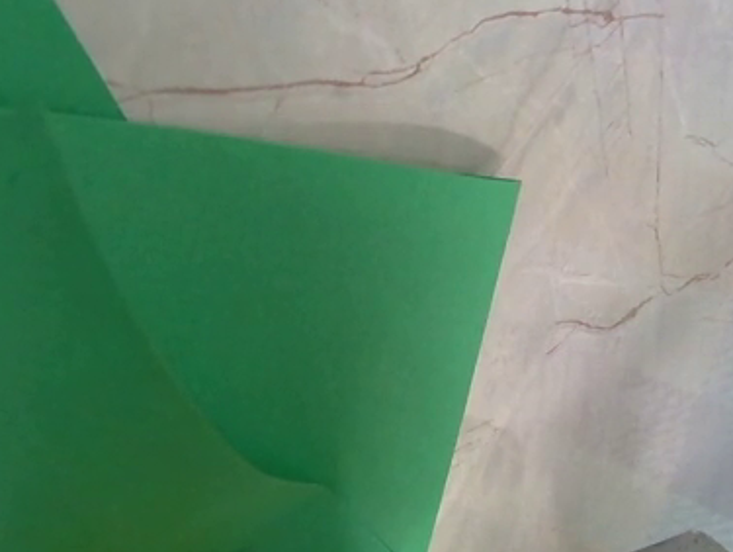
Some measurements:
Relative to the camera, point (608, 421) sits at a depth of 14.6 centimetres.
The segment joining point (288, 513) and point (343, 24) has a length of 5.4 centimetres.
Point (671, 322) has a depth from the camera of 15.1 centimetres.
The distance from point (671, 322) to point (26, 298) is 12.5 centimetres.
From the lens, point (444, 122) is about 9.0 centimetres away.
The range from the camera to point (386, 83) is 8.2 centimetres.
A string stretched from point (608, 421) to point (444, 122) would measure 8.1 centimetres.
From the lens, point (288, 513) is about 8.9 centimetres away.
